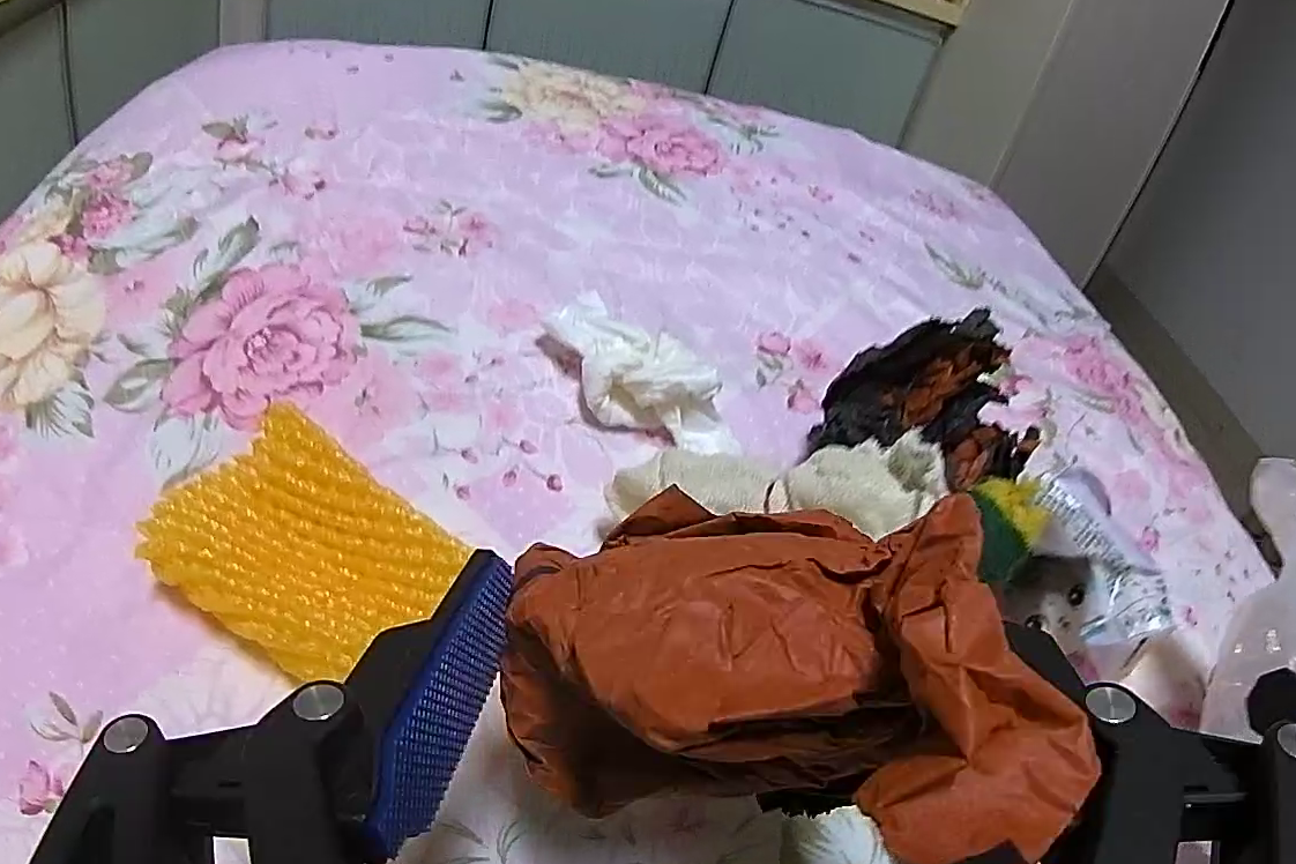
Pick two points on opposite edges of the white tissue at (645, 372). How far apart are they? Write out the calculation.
Physical size ≈ 3.8 cm
Edges: (613, 430), (666, 335)
Size in the image = √((666 - 613)² + (430 - 335)²) = 109 px
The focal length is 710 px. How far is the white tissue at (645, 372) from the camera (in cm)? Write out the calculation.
Depth = focal length × physical size / size in the image = 710 × 3.8 / 109 = 24.8 cm
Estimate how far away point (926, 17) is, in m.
1.047
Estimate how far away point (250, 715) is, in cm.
13.1
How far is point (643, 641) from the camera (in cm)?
8.4
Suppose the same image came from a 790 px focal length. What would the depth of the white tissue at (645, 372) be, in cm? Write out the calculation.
Depth = focal length × physical size / size in the image = 790 × 3.8 / 109 = 27.5 cm
